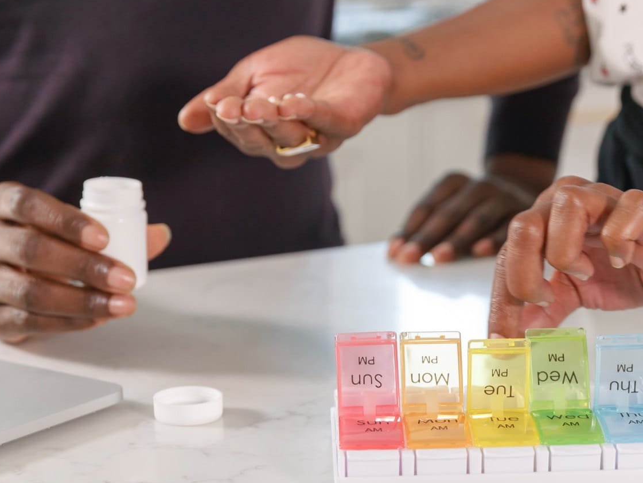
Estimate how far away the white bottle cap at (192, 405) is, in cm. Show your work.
Edges: (153, 405), (223, 405)
Real size ≈ 4.8 cm
Size in pixels = 223 − 153 = 70 px
Focal length ≈ 1170 px
Distance from the camera = focal length × real size / size in pixels = 1170 × 4.8 / 70 = 80.2 cm
